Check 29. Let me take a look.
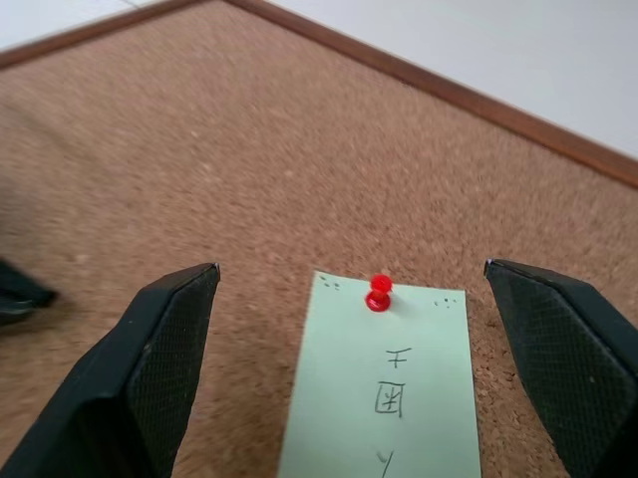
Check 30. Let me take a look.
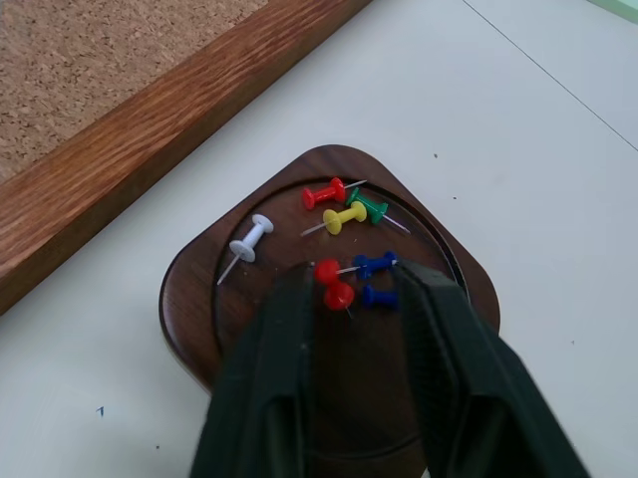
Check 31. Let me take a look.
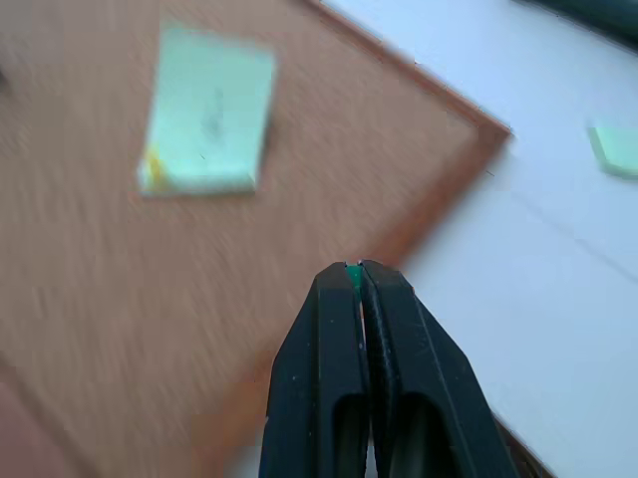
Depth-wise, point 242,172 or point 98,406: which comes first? point 98,406
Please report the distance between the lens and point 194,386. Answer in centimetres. 13.3
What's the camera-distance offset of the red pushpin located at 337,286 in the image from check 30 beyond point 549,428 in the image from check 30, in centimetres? 6.4
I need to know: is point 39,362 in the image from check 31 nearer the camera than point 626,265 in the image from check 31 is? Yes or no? yes
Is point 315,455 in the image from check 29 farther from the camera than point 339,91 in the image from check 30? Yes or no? no
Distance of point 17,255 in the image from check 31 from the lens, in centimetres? 14.2
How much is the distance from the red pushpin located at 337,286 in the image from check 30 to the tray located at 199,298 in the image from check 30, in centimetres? 4.0
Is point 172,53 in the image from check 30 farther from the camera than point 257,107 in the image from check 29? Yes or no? no
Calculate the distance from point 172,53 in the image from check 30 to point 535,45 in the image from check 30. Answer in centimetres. 20.8
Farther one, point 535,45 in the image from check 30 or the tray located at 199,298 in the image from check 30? point 535,45 in the image from check 30
